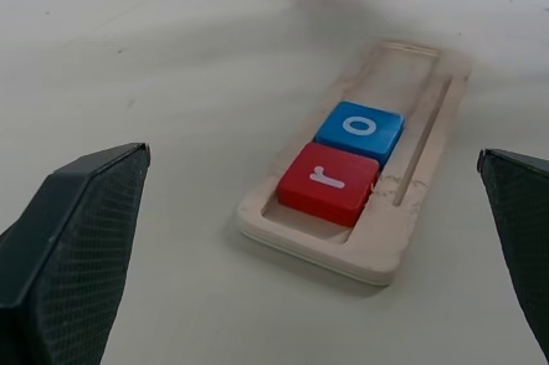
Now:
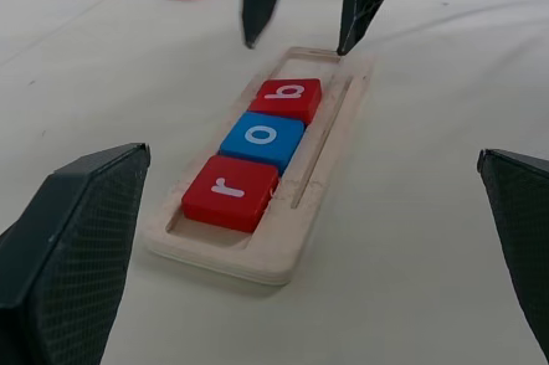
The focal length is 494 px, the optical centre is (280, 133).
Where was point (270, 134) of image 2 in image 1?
[369, 126]
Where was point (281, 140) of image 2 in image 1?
[381, 134]
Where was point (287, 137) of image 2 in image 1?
[387, 130]
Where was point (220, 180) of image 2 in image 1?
[318, 168]
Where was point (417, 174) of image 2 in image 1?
hidden
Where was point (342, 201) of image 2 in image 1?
[445, 205]
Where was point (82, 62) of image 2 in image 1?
[168, 37]
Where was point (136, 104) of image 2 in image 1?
[224, 83]
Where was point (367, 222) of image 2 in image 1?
[473, 230]
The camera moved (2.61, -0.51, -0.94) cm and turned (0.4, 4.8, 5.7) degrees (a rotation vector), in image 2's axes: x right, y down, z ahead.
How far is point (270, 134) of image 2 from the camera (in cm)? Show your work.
Same point in image 1: (369, 126)
Lens distortion: small
With the camera's turn undone = (369, 126) rotated by (-0.4, -4.8, -5.7) degrees = (326, 123)
Disparity in x = 326 - 270 = 56 px
Pixels from centre = 326 - 280 = 46 px
Depth = (focal length × move right - pixels from centre × move ahead) / disparity = (494 × 2.61 - 46 × (-0.94)) / 56 = (1289.34 - (-43.24)) / 56 = 1332.58 / 56 = 23.8 cm
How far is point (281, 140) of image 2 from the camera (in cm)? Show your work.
Same point in image 1: (381, 134)
Lens distortion: small
With the camera's turn undone = (381, 134) rotated by (-0.4, -4.8, -5.7) degrees = (338, 130)
Disparity in x = 338 - 281 = 57 px
Pixels from centre = 338 - 280 = 58 px
Depth = (focal length × move right - pixels from centre × move ahead) / disparity = (494 × 2.61 - 58 × (-0.94)) / 57 = (1289.34 - (-54.52)) / 57 = 1343.86 / 57 = 23.6 cm
